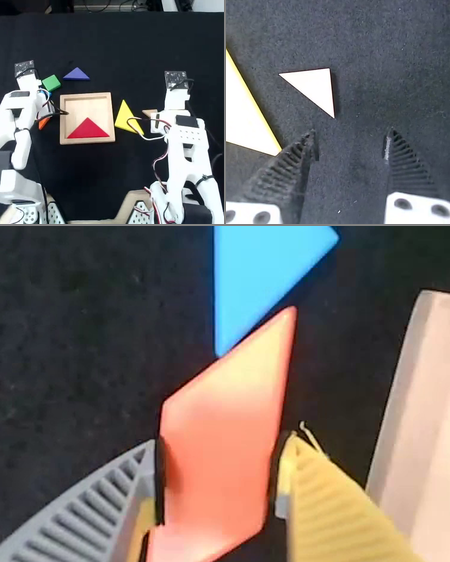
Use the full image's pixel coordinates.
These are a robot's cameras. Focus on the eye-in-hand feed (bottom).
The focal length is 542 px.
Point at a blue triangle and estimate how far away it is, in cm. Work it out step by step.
Pixel: (259, 232)
Edge pixels: (214, 233), (336, 232)
Size in pixels = sqrt((336 - 214)**2 + (233 - 232)**2) = 122 px
True size ~ 2.3 cm
Depth = focal length * true size / size in pixels = 542 * 2.3 / 122 = 10.2 cm
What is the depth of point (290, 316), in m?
0.111
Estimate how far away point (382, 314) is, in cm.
11.4
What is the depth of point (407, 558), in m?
0.088
